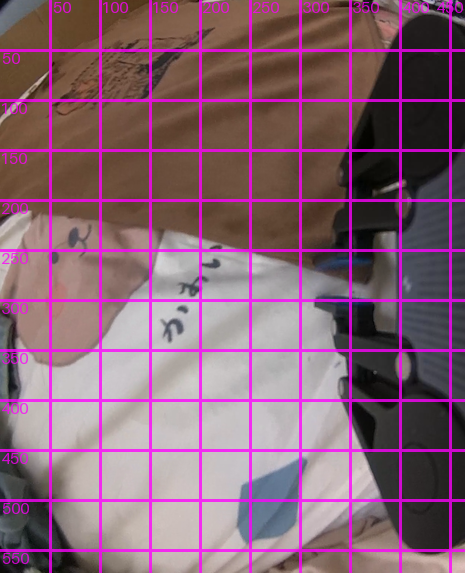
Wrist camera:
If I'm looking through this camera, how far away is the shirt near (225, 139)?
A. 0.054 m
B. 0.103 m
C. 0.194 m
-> C
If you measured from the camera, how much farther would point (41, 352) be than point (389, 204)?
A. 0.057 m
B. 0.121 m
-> B
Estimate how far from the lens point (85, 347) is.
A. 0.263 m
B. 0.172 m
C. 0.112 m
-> B
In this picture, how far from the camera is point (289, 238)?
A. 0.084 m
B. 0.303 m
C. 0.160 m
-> C
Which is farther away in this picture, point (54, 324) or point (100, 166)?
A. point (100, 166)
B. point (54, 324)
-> A
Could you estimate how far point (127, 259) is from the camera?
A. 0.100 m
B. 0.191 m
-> B
